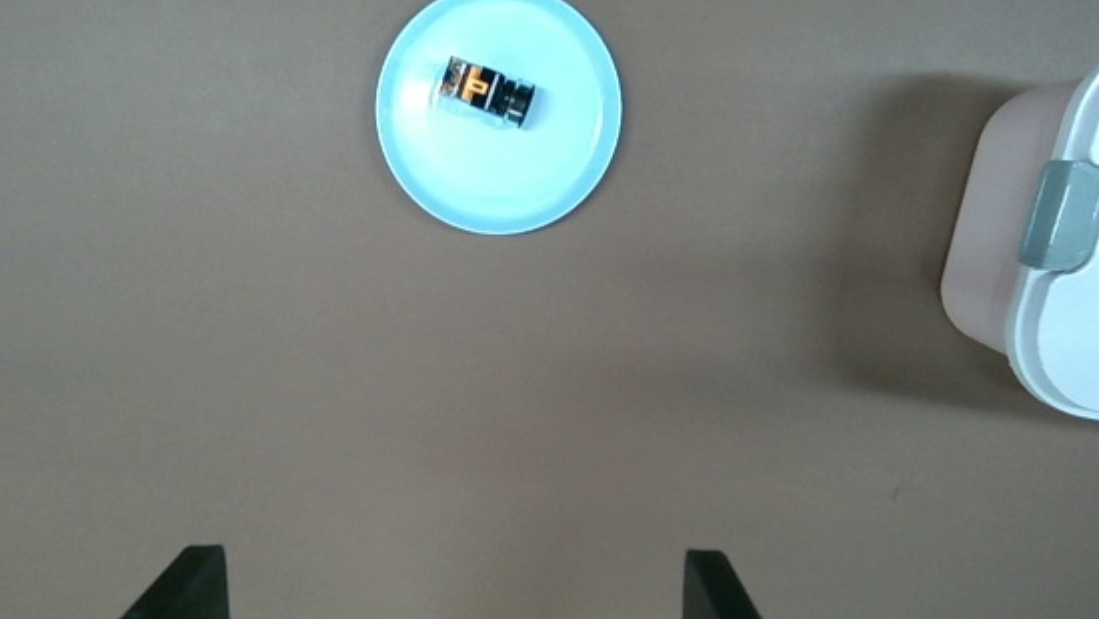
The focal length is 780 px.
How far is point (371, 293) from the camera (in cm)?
62.8
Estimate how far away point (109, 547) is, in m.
0.672
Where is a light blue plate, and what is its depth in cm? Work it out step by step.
Position in the image: (487, 175)
Opposite edges: (411, 21), (585, 195)
Size in pixels = √((585 − 411)² + (195 − 21)²) = 246 px
Real size ≈ 18.4 cm
Distance from the camera = focal length × real size / size in pixels = 780 × 18.4 / 246 = 58.3 cm
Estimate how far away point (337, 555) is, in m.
0.670
